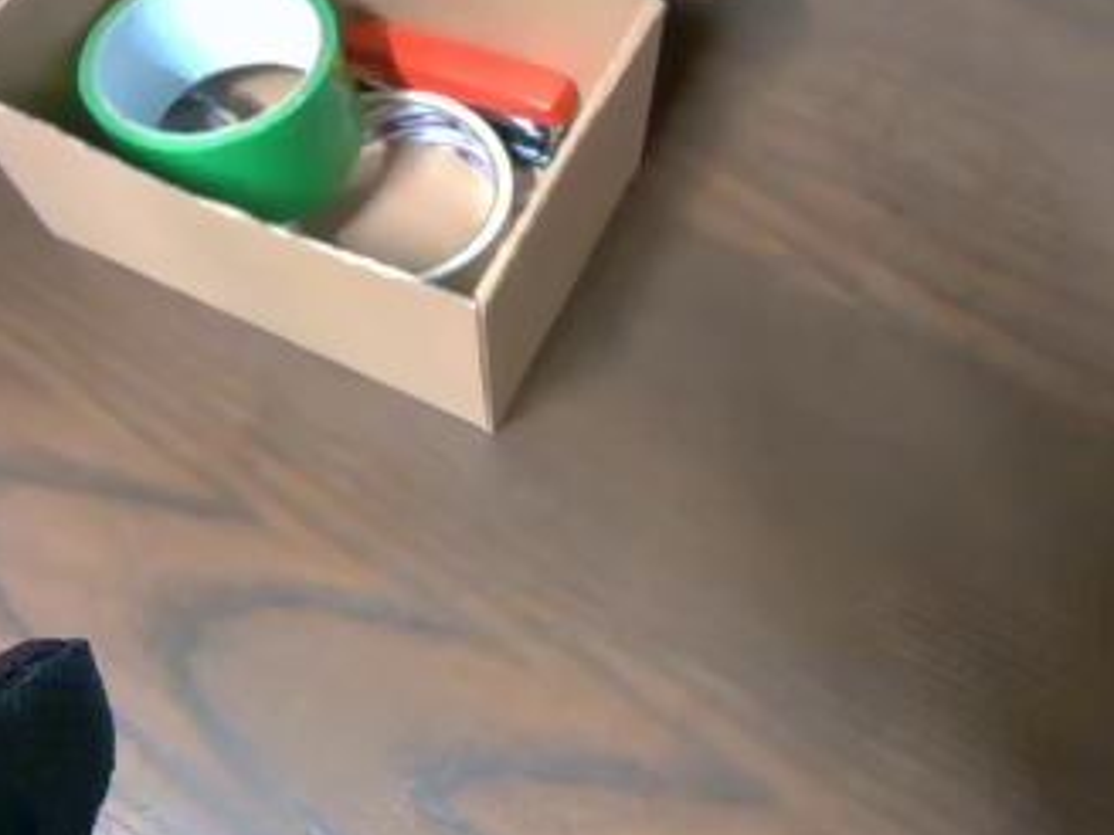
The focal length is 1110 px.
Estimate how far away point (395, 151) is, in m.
0.450
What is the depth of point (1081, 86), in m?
0.495
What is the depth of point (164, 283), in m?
0.417
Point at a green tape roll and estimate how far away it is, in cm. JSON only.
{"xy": [229, 15], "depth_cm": 39.9}
